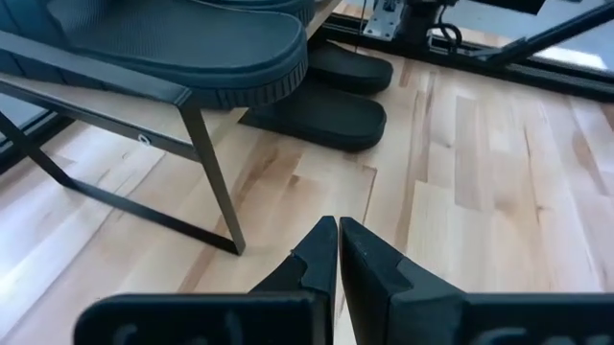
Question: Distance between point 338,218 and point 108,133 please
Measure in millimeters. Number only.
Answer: 274

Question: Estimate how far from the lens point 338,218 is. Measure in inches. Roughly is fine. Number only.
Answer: 12

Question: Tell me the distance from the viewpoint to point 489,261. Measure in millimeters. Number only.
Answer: 291

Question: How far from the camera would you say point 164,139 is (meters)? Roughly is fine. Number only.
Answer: 0.16

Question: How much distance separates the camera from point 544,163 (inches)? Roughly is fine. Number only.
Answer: 15

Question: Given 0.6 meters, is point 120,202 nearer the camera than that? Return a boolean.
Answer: True

